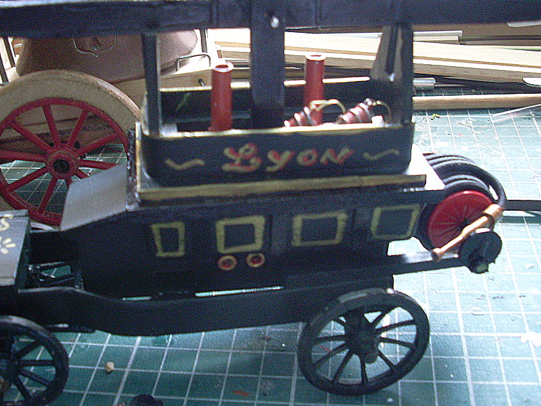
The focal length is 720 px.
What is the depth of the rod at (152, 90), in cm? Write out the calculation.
Endpoints: (148, 33), (156, 135)
Physical size ≈ 2.2 cm
Size in pixels = sqrt((156 - 148)^2 + (135 - 33)^2) = 102 px
Depth = focal length * physical size / size in pixels = 720 * 2.2 / 102 = 15.5 cm
